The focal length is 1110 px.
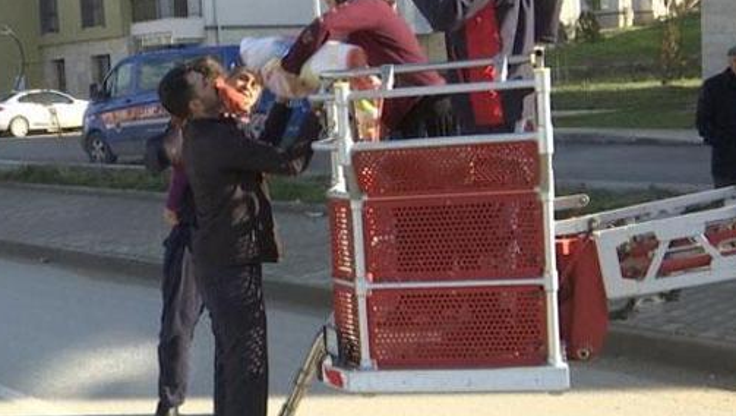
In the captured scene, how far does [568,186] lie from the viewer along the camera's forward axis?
1248 cm

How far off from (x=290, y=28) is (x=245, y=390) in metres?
45.0

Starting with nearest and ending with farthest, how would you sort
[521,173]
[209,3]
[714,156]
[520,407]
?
[521,173], [520,407], [714,156], [209,3]

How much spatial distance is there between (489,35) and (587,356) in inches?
51.5

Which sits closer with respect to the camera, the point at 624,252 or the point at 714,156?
the point at 624,252

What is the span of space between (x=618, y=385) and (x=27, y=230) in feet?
29.8

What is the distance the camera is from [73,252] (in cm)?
1193

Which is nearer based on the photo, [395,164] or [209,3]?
[395,164]

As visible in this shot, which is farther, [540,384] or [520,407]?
[520,407]

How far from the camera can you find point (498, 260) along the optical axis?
395 cm

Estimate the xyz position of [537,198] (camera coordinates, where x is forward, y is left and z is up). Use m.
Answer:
(3.85, -0.58, 0.03)

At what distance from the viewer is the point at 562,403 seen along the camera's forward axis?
20.7ft

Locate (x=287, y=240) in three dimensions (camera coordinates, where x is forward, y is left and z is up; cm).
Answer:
(1130, 82, -33)

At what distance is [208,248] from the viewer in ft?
15.4

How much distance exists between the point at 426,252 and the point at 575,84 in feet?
127

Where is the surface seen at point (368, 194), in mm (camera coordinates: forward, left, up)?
(3960, 1, 49)

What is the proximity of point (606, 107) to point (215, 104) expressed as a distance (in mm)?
24946

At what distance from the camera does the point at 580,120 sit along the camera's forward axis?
24.3m

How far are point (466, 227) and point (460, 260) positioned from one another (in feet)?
0.40

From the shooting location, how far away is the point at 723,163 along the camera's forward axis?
8676 mm

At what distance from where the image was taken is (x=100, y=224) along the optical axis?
13.5 metres

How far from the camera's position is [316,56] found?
424 cm

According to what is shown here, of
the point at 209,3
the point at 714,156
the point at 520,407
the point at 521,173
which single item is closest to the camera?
the point at 521,173
